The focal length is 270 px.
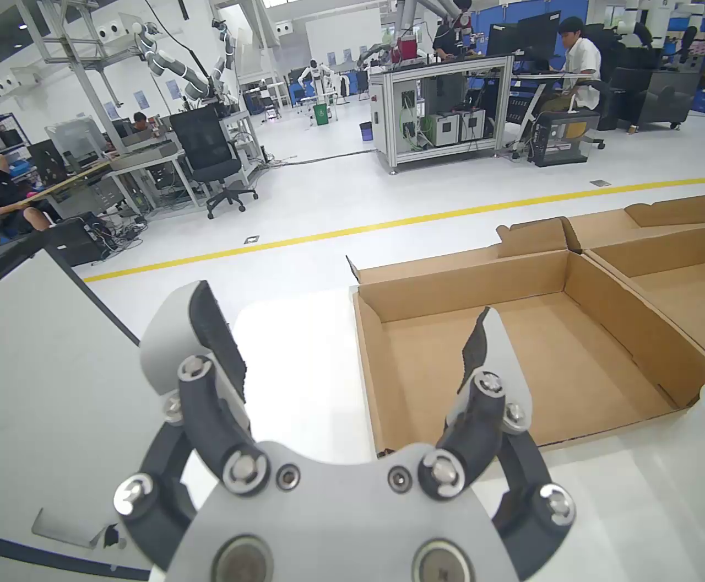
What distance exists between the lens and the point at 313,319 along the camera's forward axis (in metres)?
0.447

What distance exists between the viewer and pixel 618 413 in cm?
24.6

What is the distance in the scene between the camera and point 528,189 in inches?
87.70

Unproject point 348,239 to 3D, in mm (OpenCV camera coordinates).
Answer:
(38, -442, 2110)

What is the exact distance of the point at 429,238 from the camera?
1922 mm

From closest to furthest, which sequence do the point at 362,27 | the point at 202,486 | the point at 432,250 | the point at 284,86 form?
the point at 202,486, the point at 432,250, the point at 362,27, the point at 284,86

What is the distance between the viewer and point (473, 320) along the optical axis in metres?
0.378

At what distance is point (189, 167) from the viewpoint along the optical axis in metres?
2.969

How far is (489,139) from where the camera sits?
2.947m

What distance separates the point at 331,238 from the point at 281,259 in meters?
0.432

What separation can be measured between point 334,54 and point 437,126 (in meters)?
4.175

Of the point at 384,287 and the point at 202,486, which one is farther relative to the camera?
the point at 384,287

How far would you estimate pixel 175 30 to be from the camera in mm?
3446

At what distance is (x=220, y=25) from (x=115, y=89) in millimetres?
2015

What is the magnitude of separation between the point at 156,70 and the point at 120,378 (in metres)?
3.556

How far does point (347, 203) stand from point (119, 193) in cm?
319.6

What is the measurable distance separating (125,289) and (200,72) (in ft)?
9.336

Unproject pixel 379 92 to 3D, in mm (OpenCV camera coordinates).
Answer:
(377, -2123, 2683)

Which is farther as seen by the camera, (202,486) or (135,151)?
(135,151)

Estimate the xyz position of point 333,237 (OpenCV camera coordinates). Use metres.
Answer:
(-0.083, -0.466, 2.159)

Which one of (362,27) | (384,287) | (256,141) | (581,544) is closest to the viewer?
(581,544)

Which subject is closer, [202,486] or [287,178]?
[202,486]

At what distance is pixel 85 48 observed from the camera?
3.122m
